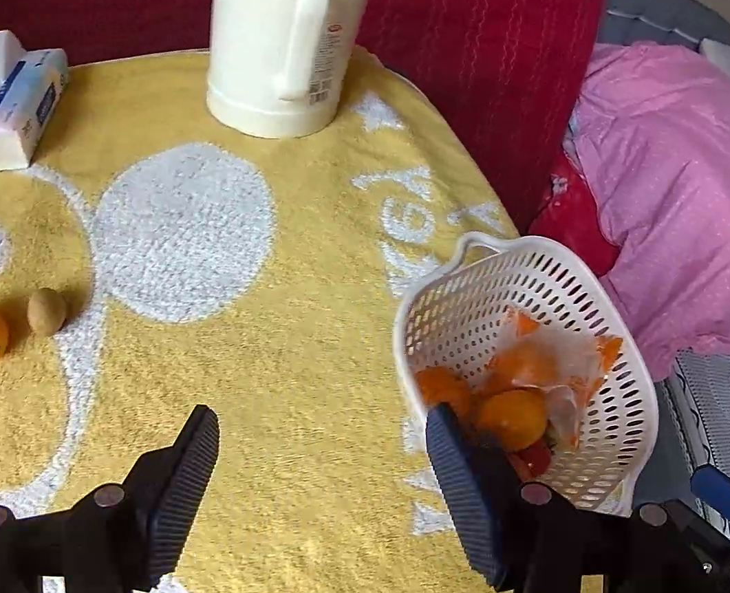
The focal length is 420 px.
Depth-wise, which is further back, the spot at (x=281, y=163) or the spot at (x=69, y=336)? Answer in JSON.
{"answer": "spot at (x=281, y=163)"}
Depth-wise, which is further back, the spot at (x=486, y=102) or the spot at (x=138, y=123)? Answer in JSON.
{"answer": "spot at (x=486, y=102)"}
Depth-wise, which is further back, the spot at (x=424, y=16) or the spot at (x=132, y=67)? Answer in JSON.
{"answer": "spot at (x=424, y=16)"}
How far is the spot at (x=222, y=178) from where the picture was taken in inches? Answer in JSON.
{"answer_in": 11.9}
